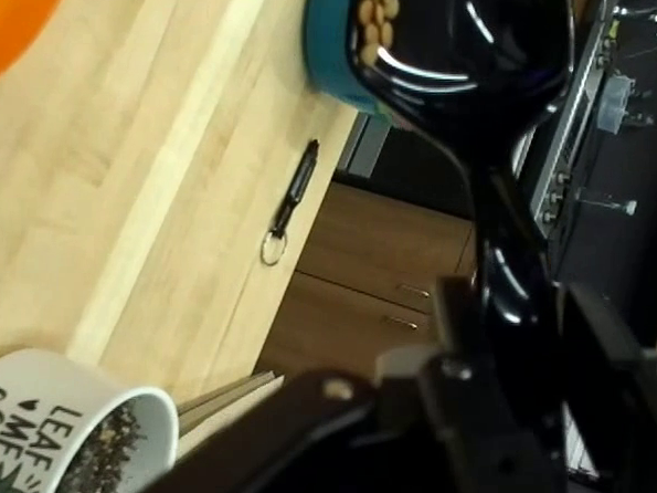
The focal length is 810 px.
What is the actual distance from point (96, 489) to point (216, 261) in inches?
5.99

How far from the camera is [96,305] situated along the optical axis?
0.349m

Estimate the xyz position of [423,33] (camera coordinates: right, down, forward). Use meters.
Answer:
(0.020, -0.044, 0.167)

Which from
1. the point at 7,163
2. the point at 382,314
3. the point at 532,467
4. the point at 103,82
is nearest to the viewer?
the point at 532,467

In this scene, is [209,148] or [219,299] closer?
[209,148]

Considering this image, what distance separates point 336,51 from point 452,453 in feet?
1.209

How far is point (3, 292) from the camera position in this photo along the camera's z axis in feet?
0.966

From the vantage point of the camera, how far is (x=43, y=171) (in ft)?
0.972

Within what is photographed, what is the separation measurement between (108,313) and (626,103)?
2016 millimetres

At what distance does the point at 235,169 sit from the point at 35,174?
5.76 inches

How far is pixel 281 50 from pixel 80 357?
0.636ft

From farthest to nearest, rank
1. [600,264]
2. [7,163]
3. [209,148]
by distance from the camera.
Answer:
[600,264], [209,148], [7,163]

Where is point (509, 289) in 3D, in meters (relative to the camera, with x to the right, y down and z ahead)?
(0.036, 0.008, 0.158)

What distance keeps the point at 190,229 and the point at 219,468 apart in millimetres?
310

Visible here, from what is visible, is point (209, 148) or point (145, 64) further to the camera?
point (209, 148)

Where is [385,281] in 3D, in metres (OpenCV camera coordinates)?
(0.185, 0.111, 2.580)

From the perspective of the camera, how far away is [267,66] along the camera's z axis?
16.94 inches

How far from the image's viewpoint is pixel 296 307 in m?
2.661

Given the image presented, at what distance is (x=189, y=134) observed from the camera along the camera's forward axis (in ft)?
1.239

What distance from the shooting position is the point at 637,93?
211.3cm

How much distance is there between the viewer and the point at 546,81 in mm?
168

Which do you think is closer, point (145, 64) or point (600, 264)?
point (145, 64)

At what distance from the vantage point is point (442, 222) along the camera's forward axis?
8.433ft
